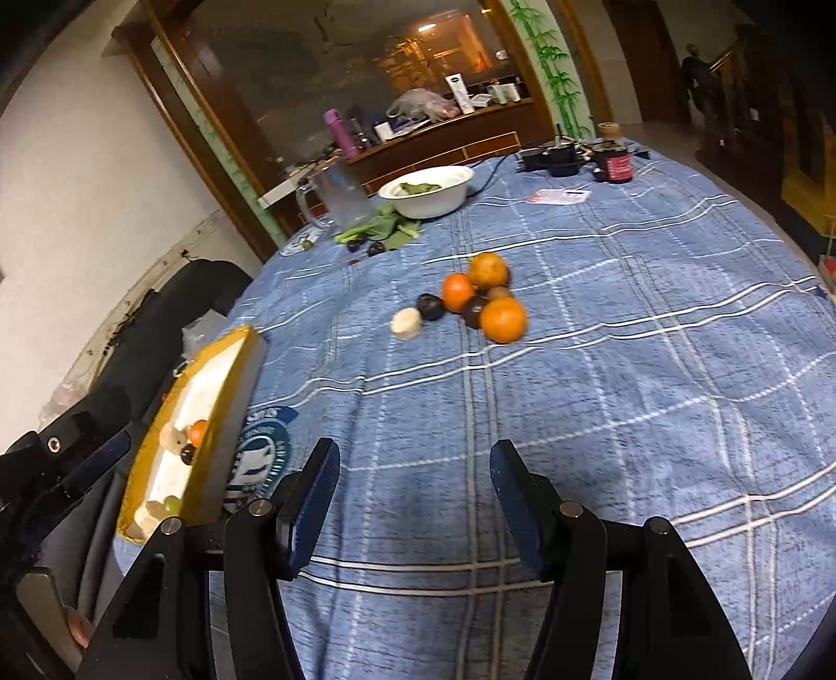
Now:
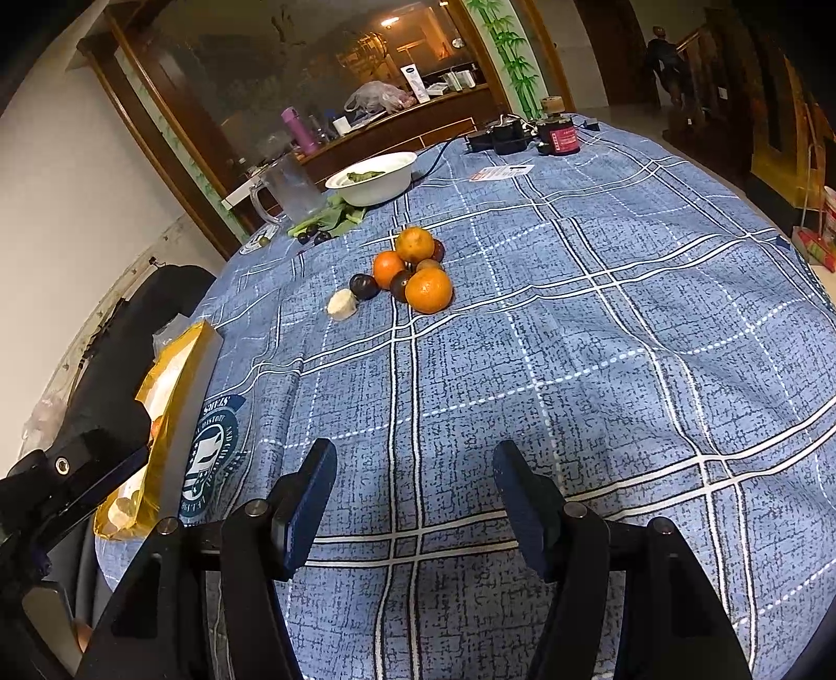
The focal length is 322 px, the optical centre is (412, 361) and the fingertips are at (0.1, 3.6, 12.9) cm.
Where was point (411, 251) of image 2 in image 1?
[486, 277]
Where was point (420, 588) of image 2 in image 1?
[506, 617]
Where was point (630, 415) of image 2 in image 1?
[691, 457]
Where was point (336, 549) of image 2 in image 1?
[411, 578]
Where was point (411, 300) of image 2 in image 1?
[487, 328]
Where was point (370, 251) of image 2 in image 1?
[432, 270]
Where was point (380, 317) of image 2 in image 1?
[449, 341]
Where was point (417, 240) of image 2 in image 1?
[492, 267]
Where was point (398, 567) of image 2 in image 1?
[481, 596]
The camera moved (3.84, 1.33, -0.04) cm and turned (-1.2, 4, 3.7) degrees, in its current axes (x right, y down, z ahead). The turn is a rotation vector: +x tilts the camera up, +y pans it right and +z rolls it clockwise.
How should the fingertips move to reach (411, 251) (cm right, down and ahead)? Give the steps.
Same point in image 1: (486, 277)
Lens distortion: too large to triangulate
Depth by eye ≈ 25.5 cm
Right of the camera ≈ -0.1 cm
Down from the camera ≈ -9.1 cm
Offset = (right, down, depth) - fingertips = (-0.1, -9.1, 25.5) - (0.1, 3.6, 12.9) = (-0.2, -12.7, 12.6) cm
Would the fingertips close on that exact spot? no
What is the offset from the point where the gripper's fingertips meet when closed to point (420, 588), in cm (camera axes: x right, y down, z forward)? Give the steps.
Same point in image 1: (506, 617)
Lens distortion: too large to triangulate
Depth by eye ≈ 11.6 cm
Right of the camera ≈ 0.4 cm
Down from the camera ≈ 10.0 cm
Offset = (right, down, depth) - fingertips = (0.4, 10.0, 11.6) - (0.1, 3.6, 12.9) = (0.3, 6.4, -1.3) cm
Would the fingertips close on that exact spot? no
